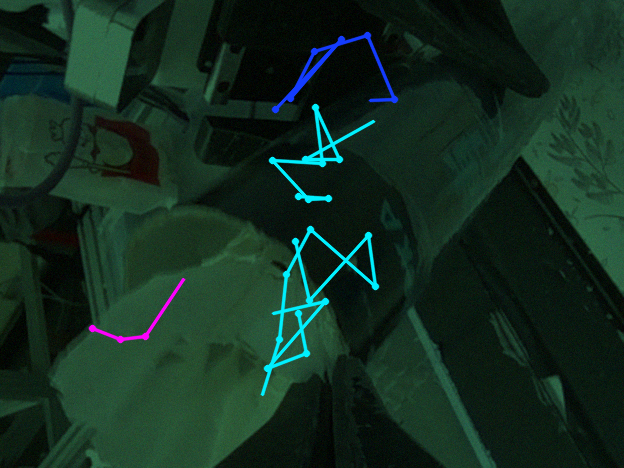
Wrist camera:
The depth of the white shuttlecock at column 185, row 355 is fifteen centimetres.
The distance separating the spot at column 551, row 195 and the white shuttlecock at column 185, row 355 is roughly thirty-eight centimetres.
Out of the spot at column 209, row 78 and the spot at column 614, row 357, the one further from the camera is the spot at column 614, row 357.
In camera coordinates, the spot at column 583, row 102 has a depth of forty-seven centimetres.
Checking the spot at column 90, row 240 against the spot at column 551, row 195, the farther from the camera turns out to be the spot at column 90, row 240.
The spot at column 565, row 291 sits forty-five centimetres from the camera.
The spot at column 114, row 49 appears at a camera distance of twenty-seven centimetres.
